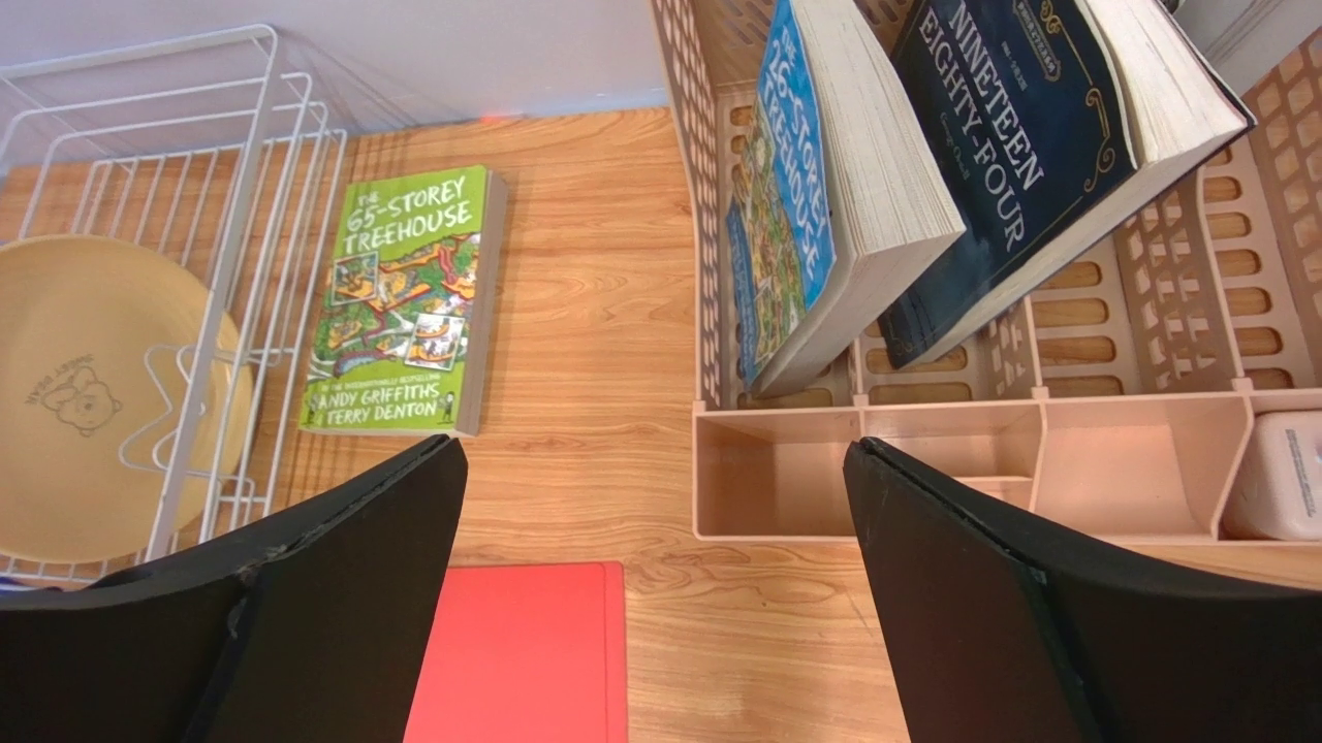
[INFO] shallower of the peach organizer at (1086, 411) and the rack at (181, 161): peach organizer
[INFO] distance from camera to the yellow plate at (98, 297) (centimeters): 46.3
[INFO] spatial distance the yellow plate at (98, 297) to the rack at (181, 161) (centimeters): 21.2
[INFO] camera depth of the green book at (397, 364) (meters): 0.464
